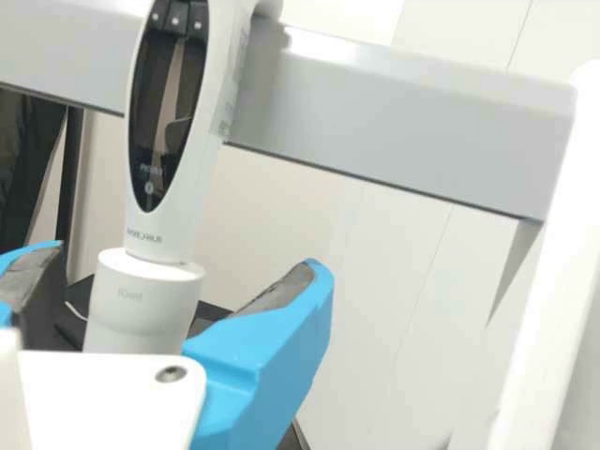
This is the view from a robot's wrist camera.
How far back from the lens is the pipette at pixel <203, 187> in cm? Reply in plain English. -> Looks like 14.4 cm.
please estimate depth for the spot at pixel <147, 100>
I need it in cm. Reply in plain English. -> That's 12.9 cm.
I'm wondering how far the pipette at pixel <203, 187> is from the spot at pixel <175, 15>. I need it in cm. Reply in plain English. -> It's about 5.3 cm.
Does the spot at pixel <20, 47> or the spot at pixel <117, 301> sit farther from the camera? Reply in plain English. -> The spot at pixel <20, 47> is more distant.
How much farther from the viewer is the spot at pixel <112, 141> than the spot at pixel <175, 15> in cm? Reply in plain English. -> Roughly 86.4 cm.
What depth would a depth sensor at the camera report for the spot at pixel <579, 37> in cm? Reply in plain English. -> It's 22.4 cm away.
